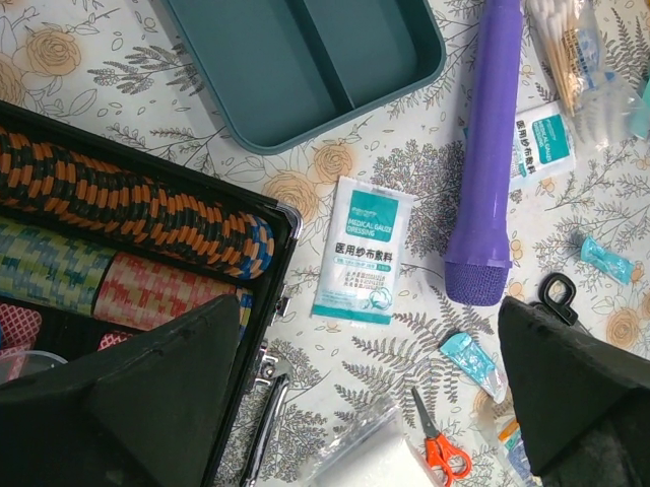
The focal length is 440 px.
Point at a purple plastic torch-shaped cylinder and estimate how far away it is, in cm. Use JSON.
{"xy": [477, 251], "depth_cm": 30.1}
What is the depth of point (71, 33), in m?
0.254
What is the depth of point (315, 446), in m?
0.320
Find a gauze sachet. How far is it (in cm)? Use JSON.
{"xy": [364, 249], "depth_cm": 31.6}
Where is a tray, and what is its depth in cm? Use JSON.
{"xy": [304, 61], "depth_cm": 29.4}
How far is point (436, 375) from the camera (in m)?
0.347
